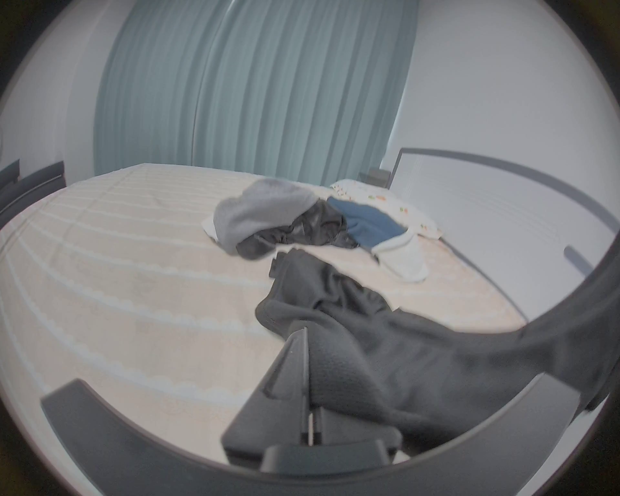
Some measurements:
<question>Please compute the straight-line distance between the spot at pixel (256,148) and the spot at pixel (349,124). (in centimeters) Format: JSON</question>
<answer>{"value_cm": 81.5}</answer>
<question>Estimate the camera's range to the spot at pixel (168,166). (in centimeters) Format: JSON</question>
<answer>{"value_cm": 87.3}</answer>
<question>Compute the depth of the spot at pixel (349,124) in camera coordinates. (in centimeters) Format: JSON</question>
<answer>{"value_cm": 121.4}</answer>
